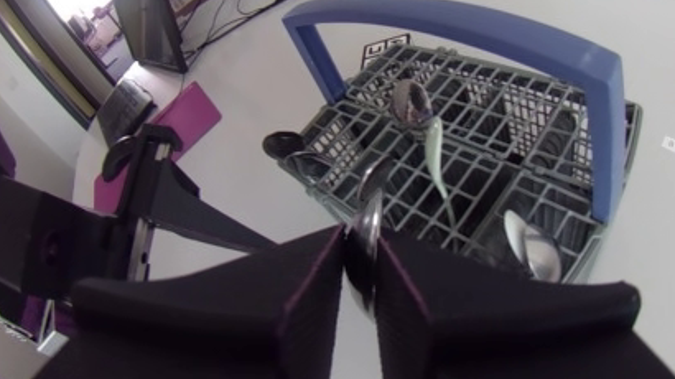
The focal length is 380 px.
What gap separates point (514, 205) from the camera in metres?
0.175

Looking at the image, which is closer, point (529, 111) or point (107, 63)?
point (529, 111)

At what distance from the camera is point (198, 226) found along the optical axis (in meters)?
0.169

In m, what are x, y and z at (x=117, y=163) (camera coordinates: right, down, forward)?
(-0.466, -0.038, 0.696)

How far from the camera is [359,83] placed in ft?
0.959

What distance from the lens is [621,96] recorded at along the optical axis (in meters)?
0.099

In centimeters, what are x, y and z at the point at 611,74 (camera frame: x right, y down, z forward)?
(8.6, -3.3, 9.1)

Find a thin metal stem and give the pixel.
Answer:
(372, 210)

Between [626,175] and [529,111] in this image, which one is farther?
[529,111]

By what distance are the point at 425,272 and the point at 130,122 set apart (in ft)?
2.964

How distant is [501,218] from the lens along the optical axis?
173mm

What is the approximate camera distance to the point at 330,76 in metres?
0.266

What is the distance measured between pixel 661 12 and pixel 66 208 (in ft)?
2.013

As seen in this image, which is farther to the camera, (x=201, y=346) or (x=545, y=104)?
(x=545, y=104)

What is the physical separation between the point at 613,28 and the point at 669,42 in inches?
3.11

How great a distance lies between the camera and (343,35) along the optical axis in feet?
1.979

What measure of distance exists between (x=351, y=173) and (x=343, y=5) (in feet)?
0.345

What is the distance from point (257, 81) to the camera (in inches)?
25.35
